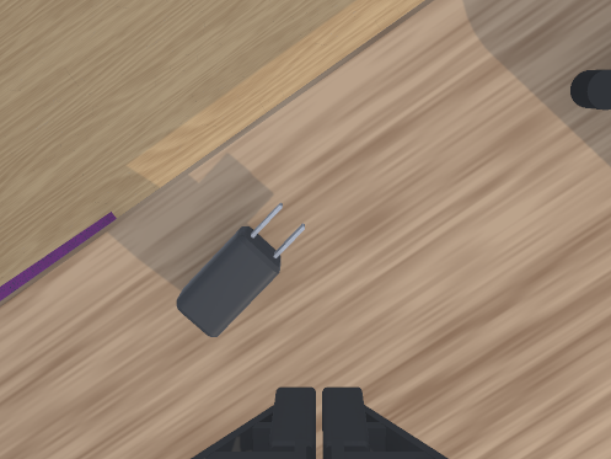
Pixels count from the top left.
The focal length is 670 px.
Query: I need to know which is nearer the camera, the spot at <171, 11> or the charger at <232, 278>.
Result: the charger at <232, 278>
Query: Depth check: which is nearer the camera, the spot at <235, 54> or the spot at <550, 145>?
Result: the spot at <550, 145>
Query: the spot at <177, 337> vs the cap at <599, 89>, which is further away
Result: the spot at <177, 337>
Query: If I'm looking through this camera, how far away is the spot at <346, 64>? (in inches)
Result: 10.7 in
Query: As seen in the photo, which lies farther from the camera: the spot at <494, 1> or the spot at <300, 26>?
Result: the spot at <300, 26>
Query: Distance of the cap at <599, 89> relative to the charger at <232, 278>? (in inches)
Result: 6.4 in
